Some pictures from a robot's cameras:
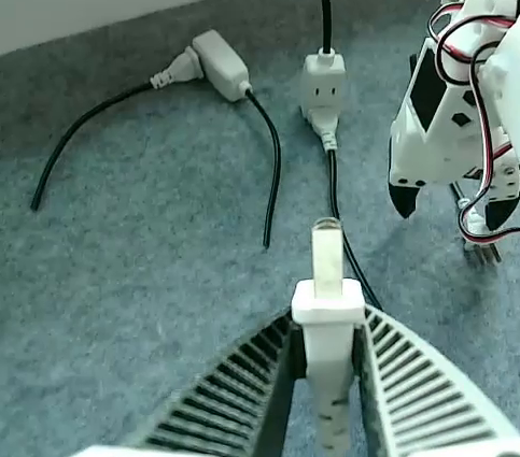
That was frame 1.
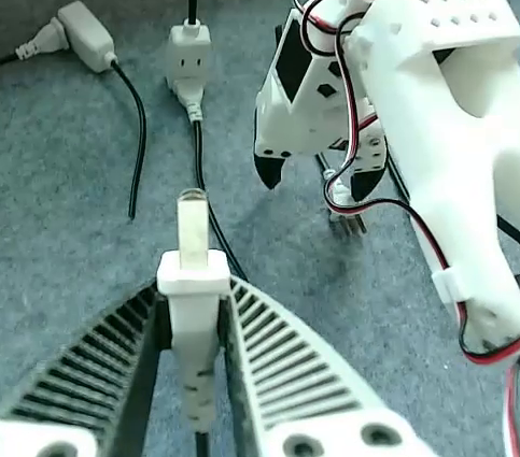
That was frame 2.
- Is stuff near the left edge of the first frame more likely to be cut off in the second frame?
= yes
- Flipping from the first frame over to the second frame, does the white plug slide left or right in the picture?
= left
